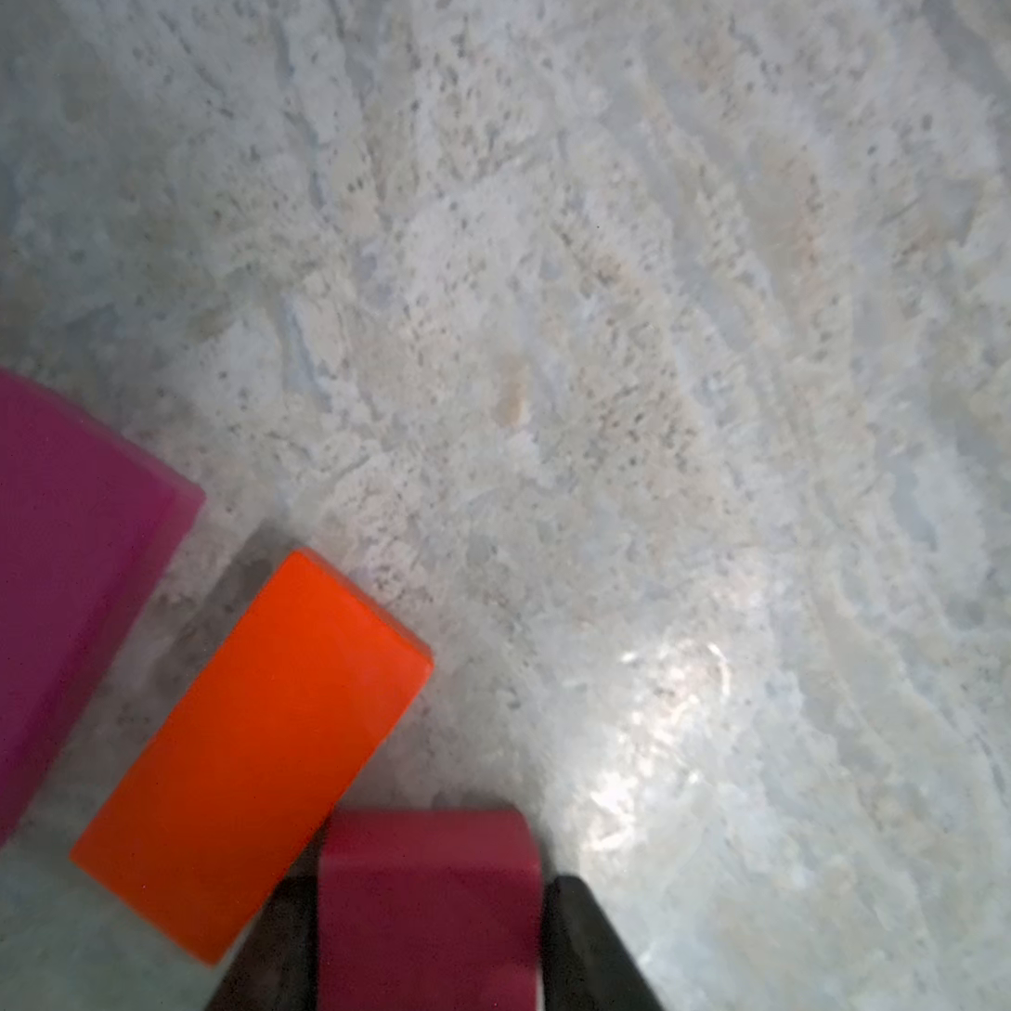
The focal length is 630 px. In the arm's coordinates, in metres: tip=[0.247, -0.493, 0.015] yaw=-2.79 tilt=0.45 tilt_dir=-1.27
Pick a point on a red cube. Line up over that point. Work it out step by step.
Red cube: pixel (430, 940)
Where the gripper would land: (426, 905)
Gap right in the picture ≈ 0.000 m
Gap up in the picture ≈ 0.003 m
Picture right, in the arm's axes = (cos(yaw), sin(yaw)) = (cos(-2.79), sin(-2.79)) = (-0.939, -0.344)
Picture up, in the arm's axes = (-sin(yaw), cos(yaw)) = (0.344, -0.939)
Move = gap right * picture right + gap up * picture up = 0.000 * (-0.939, -0.344) + 0.003 * (0.344, -0.939) = (0.001, -0.003) m
Goal = tip + move = (0.247, -0.493) + (0.001, -0.003) = (0.248, -0.496) m
Length of the move = sqrt(0.001^2 + (-0.003)^2) = 0.003 m
Lined up already (within 0.02 m)? 0.003 < 0.02, so yes
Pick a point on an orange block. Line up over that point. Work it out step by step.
Orange block: pixel (255, 746)
Where the gripper would land: (426, 905)
Gap right in the picture ≈ -0.023 m
Gap up in the picture ≈ 0.028 m
Picture right, in the arm's axes = (cos(yaw), sin(yaw)) = (cos(-2.79), sin(-2.79)) = (-0.939, -0.344)
Picture up, in the arm's axes = (-sin(yaw), cos(yaw)) = (0.344, -0.939)
Move = gap right * picture right + gap up * picture up = -0.023 * (-0.939, -0.344) + 0.028 * (0.344, -0.939) = (0.031, -0.018) m
Goal = tip + move = (0.247, -0.493) + (0.031, -0.018) = (0.278, -0.511) m
Length of the move = sqrt(0.031^2 + (-0.018)^2) = 0.036 m
Lined up already (within 0.02 m)? 0.036 >= 0.02, so no
